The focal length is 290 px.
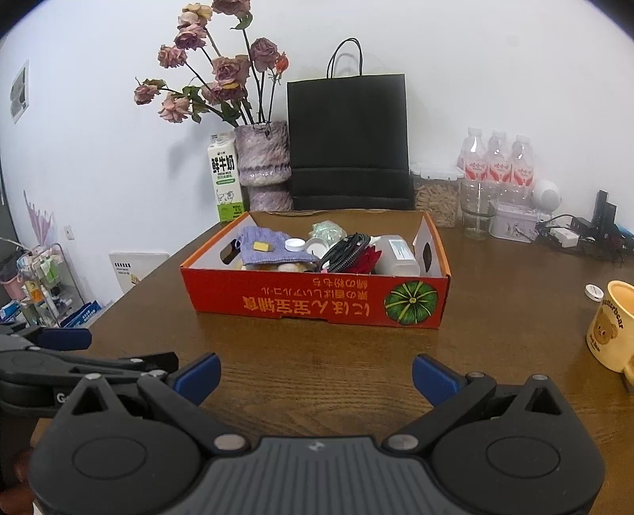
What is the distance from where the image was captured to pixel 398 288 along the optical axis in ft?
1.003

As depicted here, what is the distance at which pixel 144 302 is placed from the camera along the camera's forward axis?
43.6cm

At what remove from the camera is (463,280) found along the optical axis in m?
0.415

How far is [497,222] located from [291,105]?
1.647ft

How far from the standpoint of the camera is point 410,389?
260 mm

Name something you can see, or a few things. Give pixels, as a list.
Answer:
- yellow mug (612, 327)
- small white lid (594, 292)

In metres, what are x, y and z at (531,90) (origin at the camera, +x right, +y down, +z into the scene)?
(0.506, -0.463, 0.441)

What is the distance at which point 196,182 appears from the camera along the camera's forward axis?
2.721ft

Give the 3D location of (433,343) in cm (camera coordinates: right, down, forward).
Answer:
(12.9, 6.4, 30.7)

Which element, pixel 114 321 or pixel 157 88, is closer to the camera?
pixel 114 321

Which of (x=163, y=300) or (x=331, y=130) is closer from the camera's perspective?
(x=163, y=300)

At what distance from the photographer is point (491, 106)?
0.503 meters

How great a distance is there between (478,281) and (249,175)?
20.95 inches

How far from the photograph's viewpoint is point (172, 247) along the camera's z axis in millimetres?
1002

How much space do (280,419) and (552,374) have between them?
0.293 metres

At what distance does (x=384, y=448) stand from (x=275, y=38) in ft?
2.719

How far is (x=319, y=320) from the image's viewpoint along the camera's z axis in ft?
1.184

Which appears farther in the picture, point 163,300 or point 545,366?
point 163,300
